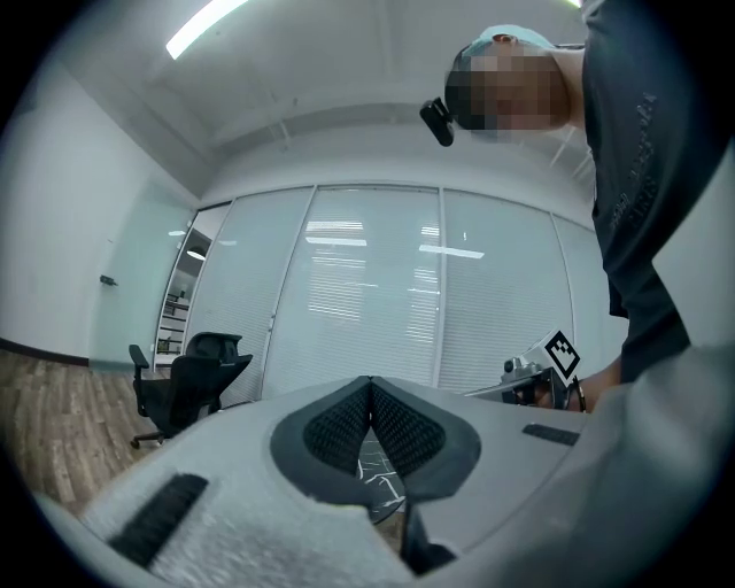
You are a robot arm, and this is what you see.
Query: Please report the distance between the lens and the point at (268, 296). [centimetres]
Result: About 118.1 cm.
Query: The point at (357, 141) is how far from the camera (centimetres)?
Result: About 158.6 cm.
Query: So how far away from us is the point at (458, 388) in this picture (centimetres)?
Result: 86.0 cm, roughly.
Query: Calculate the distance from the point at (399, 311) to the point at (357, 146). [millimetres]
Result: That's roughly 1812 mm.
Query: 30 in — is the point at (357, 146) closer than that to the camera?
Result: Nope.
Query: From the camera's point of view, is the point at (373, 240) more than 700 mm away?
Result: Yep.
